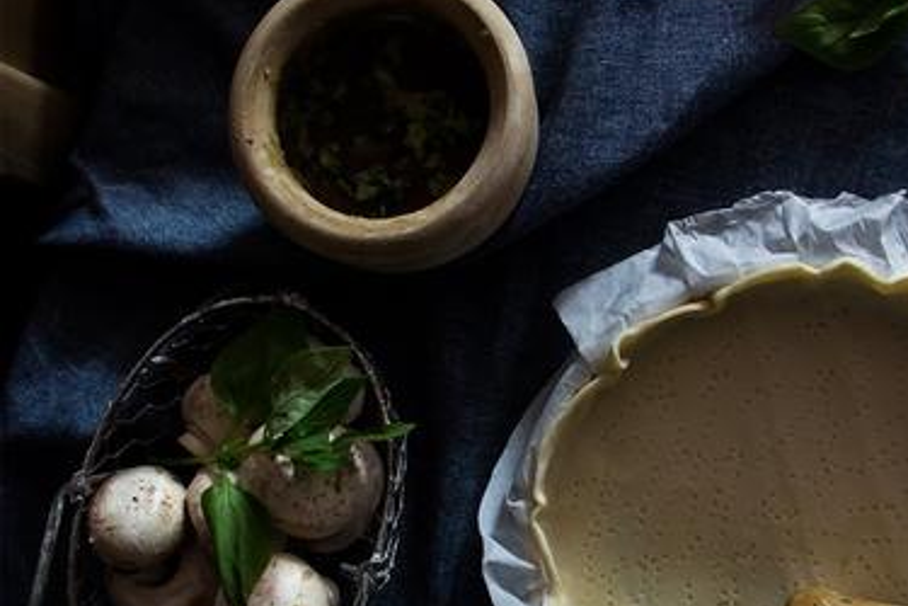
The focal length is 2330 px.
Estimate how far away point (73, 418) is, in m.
1.10
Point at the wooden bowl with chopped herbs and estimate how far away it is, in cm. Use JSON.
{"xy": [386, 115], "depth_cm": 104.1}
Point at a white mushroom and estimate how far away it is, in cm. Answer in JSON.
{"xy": [318, 495], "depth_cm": 100.2}
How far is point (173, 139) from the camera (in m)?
1.11
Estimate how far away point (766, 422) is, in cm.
107.7
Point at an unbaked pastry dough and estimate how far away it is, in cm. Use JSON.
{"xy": [805, 498], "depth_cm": 107.7}
